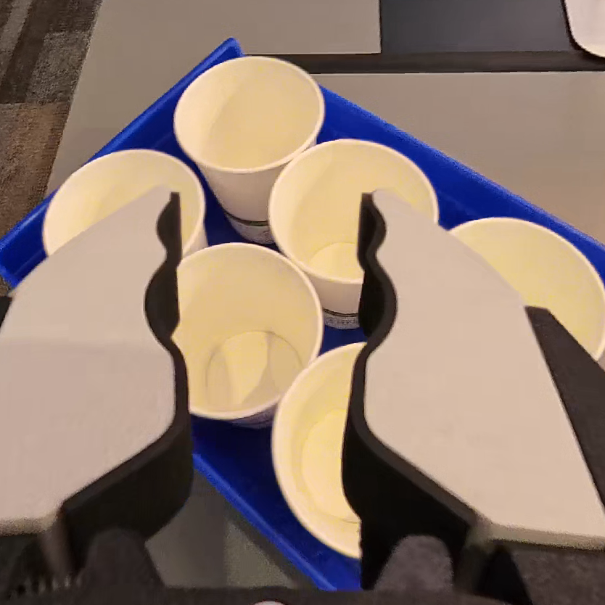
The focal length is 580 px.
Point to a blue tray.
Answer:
[551, 216]

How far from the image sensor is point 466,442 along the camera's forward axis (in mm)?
75

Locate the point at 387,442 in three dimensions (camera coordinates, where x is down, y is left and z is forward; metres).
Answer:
(0.016, -0.010, 0.074)

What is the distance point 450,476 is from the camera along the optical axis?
2.80 inches

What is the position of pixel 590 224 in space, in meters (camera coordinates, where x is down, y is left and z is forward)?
(-0.060, -0.204, 0.425)

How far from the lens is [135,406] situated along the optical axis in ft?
0.250

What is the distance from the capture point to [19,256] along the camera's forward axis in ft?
1.074

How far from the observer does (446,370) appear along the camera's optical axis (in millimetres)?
84

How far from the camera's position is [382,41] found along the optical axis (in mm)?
498

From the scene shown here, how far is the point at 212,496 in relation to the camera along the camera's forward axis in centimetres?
36.4

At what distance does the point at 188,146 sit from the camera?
33.0 centimetres
